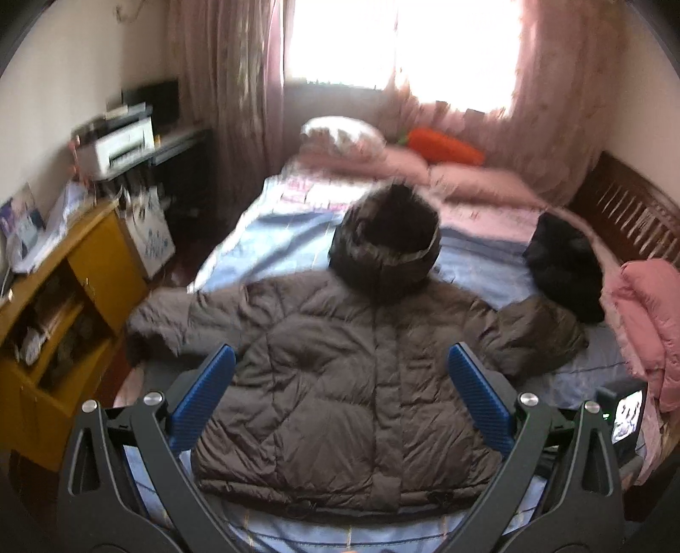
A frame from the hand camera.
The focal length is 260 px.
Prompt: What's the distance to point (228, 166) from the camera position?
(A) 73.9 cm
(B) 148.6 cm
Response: B

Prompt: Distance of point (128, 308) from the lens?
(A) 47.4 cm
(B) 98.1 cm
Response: B

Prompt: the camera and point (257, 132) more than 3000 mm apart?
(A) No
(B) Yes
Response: A

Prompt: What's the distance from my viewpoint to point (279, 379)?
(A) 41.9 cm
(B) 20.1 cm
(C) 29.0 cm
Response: A

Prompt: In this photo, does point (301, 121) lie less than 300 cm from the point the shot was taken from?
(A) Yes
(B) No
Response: A

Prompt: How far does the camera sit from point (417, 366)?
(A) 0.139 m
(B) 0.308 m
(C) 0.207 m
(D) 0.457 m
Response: D

